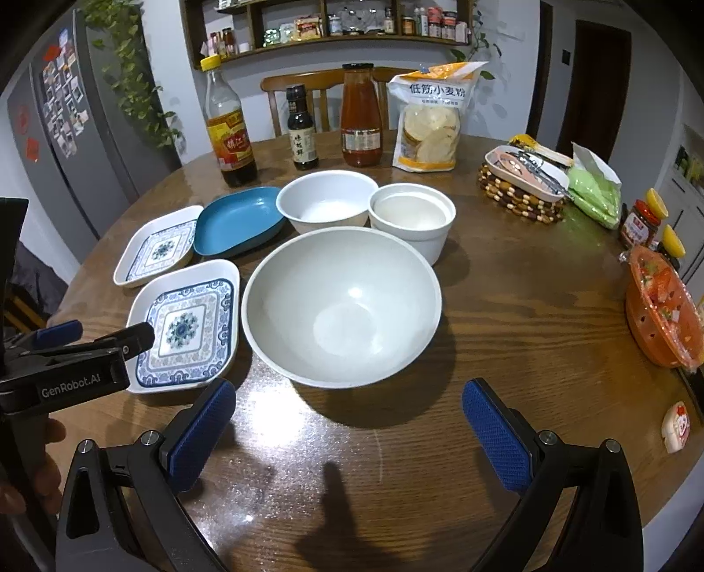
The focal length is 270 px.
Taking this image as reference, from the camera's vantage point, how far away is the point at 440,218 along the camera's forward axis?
0.257 meters

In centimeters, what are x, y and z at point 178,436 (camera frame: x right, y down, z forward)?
(-5.4, 4.2, 6.5)

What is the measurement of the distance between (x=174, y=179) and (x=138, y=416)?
22.46 inches

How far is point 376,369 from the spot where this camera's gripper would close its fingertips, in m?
0.067

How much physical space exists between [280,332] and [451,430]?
0.151m

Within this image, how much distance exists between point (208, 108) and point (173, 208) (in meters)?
0.203

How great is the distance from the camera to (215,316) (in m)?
0.251

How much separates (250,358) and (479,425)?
0.193m

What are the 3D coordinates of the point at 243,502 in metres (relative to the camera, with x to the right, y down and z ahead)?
(-0.079, 0.149, 0.148)

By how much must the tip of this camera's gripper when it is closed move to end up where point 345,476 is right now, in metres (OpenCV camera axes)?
(-0.004, 0.087, 0.034)

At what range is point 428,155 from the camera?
38.0cm

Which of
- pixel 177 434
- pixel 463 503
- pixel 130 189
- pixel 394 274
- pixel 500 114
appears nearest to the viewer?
pixel 177 434

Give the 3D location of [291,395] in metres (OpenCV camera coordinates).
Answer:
(-0.046, 0.075, 0.202)

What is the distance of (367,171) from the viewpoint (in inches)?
16.66

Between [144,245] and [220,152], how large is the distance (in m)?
0.200

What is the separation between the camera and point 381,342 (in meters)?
0.217

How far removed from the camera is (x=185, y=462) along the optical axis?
62 millimetres

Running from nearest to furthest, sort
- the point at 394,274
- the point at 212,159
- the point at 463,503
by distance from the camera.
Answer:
the point at 463,503 < the point at 394,274 < the point at 212,159

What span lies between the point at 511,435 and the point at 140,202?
0.739m

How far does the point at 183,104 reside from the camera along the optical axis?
2.962 feet

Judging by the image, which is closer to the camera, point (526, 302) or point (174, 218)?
point (526, 302)

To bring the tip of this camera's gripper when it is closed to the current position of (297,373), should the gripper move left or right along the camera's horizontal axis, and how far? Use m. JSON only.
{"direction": "left", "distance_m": 0.034}

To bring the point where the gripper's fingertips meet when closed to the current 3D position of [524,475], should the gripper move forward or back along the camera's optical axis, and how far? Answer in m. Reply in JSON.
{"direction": "back", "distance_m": 0.074}

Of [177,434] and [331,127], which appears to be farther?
[331,127]

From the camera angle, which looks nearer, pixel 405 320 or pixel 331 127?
pixel 405 320

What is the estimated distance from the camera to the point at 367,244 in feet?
0.778

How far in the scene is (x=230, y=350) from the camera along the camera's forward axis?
0.226 meters
